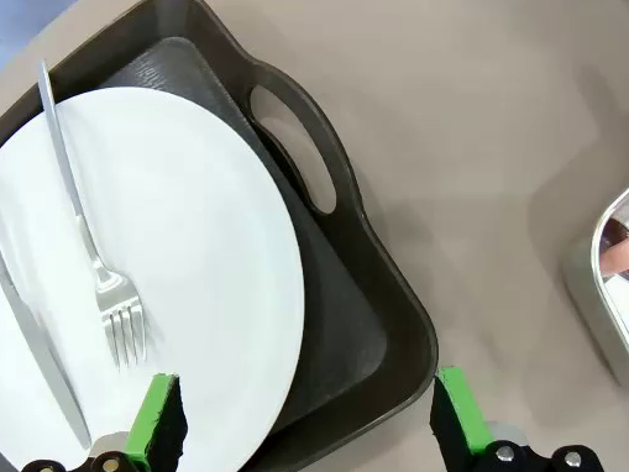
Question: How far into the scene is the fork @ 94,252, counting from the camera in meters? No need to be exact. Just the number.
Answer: 0.24

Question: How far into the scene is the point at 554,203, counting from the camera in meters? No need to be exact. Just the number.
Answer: 0.24

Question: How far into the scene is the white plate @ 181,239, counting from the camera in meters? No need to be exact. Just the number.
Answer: 0.23

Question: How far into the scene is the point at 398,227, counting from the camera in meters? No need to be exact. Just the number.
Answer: 0.24

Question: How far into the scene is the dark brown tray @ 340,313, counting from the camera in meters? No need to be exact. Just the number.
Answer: 0.24

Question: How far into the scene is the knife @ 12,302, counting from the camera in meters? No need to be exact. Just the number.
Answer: 0.23

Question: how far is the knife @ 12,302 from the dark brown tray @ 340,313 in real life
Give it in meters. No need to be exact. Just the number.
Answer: 0.20

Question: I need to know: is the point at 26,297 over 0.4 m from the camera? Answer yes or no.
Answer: No.

